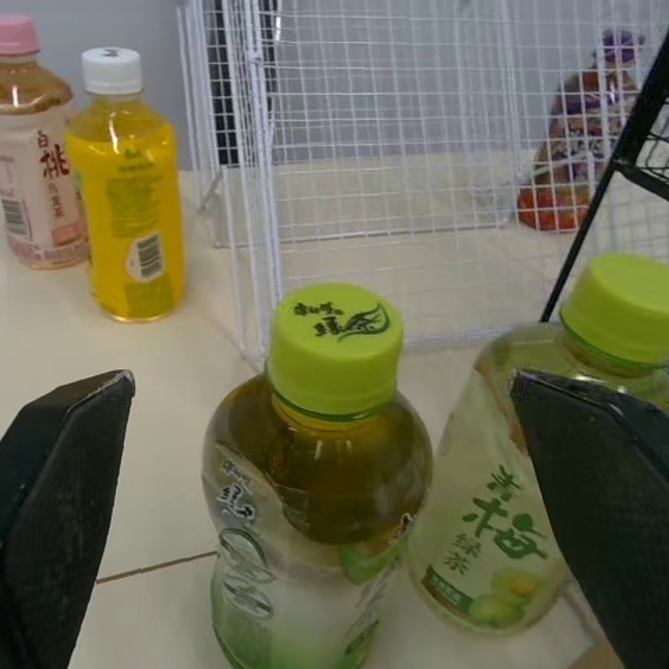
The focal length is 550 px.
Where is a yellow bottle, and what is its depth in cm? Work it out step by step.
Location: (124, 194)
Edges: (103, 47), (152, 319)
Apparent size = sqrt((152 - 103)^2 + (319 - 47)^2) = 276 px
Actual size: about 16.0 cm
Distance = focal length * actual size / apparent size = 550 * 16.0 / 276 = 31.9 cm
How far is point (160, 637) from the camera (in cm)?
22.1
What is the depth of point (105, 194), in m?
0.30
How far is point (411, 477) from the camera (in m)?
0.14
